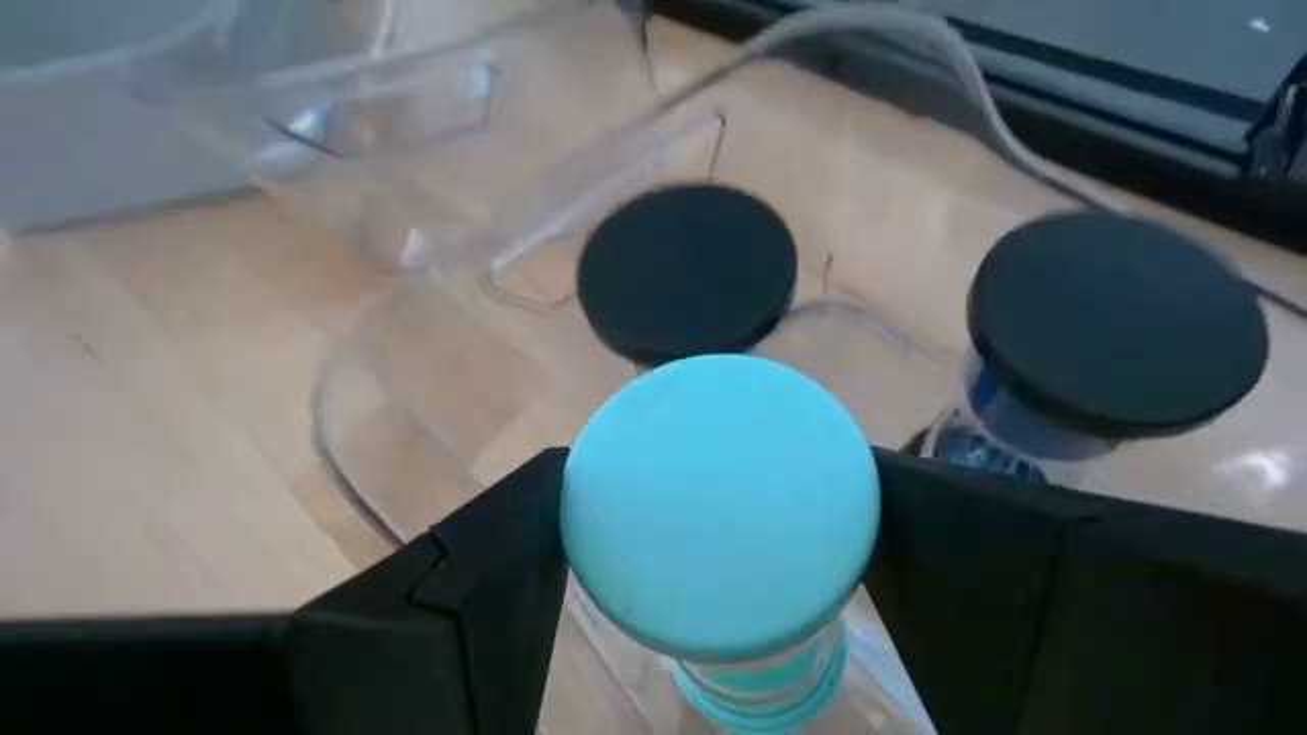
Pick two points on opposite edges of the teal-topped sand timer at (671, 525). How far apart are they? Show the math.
Real size ≈ 4.0 cm
Endpoints: (562, 498), (863, 574)
Apparent size = √((863 − 562)² + (574 − 498)²) = 310 px
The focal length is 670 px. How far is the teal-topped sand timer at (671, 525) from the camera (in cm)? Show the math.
Distance = focal length × real size / apparent size = 670 × 4.0 / 310 = 8.6 cm
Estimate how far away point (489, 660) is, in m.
0.066
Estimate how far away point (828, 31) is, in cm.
30.9
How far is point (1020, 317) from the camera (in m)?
0.120
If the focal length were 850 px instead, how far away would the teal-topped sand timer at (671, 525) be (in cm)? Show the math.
Distance = focal length × real size / apparent size = 850 × 4.0 / 310 = 11.0 cm
